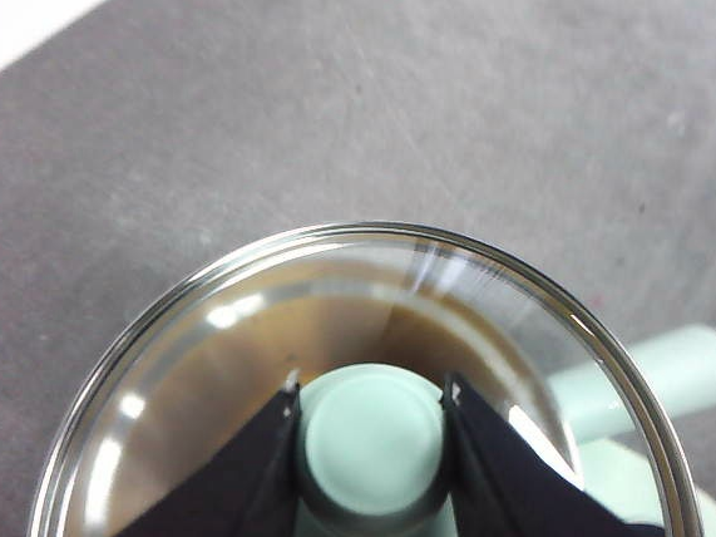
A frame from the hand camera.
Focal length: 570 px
Input: Which object lies further away from the lens, pixel (467, 513) or pixel (385, 123)? Reply in plain English.
Output: Of pixel (467, 513) and pixel (385, 123), the one farther from the camera is pixel (385, 123).
Input: When you look at this picture and think about how far things are from the camera, which would you say is nearer, pixel (320, 73) or pixel (686, 353)? Reply in plain English.
Output: In the depth comparison of pixel (320, 73) and pixel (686, 353), the closer one is pixel (686, 353).
Input: Compute the depth of pixel (552, 147) in camera coordinates. Reply in plain English.
Output: The camera sees pixel (552, 147) at a depth of 0.434m.
Input: Camera-to-pixel (661, 355) range? Reply in plain English.
Output: The image puts pixel (661, 355) at a depth of 0.221m.
